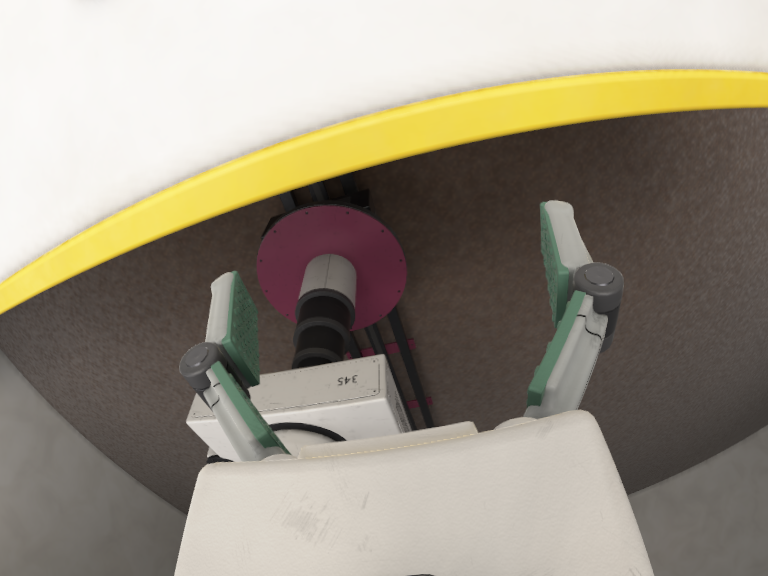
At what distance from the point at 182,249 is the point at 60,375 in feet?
5.32

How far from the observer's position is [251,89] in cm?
36.0

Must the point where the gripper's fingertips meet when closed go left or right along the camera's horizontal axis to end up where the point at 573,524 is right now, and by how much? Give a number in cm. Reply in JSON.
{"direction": "right", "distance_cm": 2.4}

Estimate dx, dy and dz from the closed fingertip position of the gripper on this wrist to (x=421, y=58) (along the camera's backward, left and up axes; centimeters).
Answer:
(-19.2, -3.7, 22.9)

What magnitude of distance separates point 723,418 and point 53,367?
5709 mm

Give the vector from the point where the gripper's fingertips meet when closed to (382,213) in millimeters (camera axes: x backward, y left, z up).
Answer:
(-1174, 8, 252)

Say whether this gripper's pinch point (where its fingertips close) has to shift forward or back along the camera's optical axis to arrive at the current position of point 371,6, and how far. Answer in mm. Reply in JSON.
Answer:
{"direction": "forward", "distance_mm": 157}

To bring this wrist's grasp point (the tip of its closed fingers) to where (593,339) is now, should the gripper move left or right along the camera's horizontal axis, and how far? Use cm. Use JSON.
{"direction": "right", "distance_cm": 5.4}

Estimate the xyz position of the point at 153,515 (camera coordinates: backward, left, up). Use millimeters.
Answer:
(-2750, 2221, -2192)

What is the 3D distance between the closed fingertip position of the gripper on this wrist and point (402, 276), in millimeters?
1022

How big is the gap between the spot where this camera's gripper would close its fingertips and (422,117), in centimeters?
26.3

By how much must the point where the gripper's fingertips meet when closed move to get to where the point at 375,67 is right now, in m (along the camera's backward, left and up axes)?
(-0.197, 0.011, 0.220)

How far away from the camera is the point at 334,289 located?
0.99 meters

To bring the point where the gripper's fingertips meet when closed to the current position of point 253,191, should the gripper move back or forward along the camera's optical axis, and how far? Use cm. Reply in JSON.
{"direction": "forward", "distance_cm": 24.4}

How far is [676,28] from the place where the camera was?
11.80 inches

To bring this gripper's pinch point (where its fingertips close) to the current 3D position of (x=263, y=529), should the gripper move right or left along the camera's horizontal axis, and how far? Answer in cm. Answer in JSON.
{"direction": "left", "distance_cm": 2.2}

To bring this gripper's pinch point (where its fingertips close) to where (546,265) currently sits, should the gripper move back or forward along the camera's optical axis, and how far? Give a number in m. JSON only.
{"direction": "back", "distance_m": 0.021}

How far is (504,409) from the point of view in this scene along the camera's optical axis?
6.747ft

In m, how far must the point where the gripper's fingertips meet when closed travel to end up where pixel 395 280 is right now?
1.03

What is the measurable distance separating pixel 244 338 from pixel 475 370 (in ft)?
5.97
